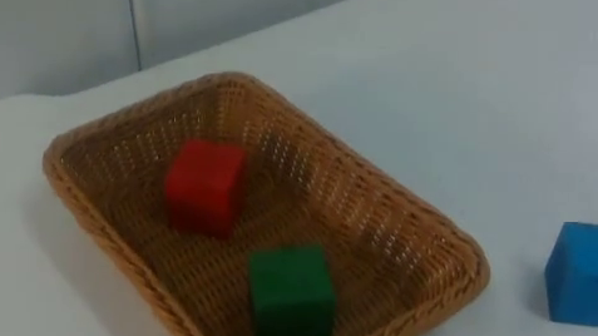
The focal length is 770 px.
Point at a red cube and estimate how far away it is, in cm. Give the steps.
Position in the image: (206, 173)
Edges: (197, 232), (211, 142)
Span in pixels = sqrt((211 - 197)^2 + (232 - 142)^2) = 91 px
True span: about 6.8 cm
Distance from the camera = focal length * true span / span in pixels = 770 * 6.8 / 91 = 57.5 cm
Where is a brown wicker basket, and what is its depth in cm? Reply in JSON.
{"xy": [406, 270], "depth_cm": 52.9}
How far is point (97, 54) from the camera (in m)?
0.76
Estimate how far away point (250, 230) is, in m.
0.58
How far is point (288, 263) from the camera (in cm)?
48.9
